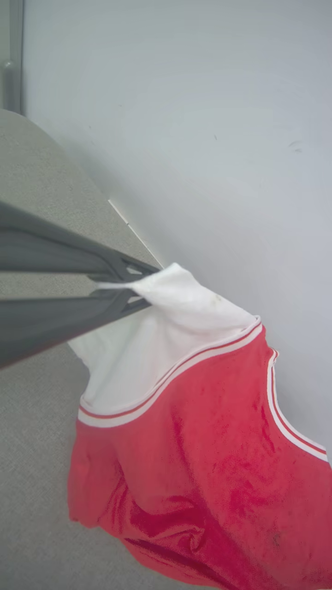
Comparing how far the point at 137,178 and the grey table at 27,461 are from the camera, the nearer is the grey table at 27,461.
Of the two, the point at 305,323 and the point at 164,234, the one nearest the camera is the point at 305,323.
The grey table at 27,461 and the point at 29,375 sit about 9 cm from each other.
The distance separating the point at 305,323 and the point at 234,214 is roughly 27 cm.
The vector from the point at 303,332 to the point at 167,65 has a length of 57 cm.
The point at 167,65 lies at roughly 39 cm from the camera.
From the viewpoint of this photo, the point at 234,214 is 44 cm away.
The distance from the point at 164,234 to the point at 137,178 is 14 cm.
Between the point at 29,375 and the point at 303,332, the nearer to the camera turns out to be the point at 29,375.
